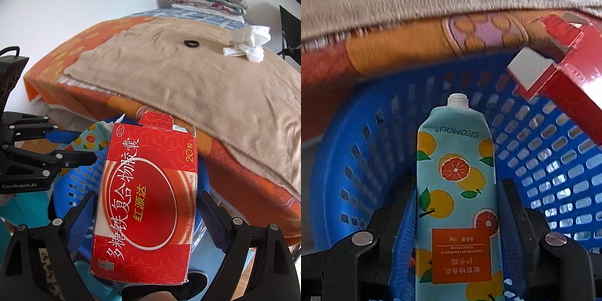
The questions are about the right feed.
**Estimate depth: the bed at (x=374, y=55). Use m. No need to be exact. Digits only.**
0.13

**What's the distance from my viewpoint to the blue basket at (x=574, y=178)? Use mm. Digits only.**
277

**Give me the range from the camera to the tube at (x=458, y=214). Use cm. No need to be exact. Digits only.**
11

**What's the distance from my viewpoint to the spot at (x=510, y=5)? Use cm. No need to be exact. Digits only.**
16

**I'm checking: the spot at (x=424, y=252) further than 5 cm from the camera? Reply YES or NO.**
YES

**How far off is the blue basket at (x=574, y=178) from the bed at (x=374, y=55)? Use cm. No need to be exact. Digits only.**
24

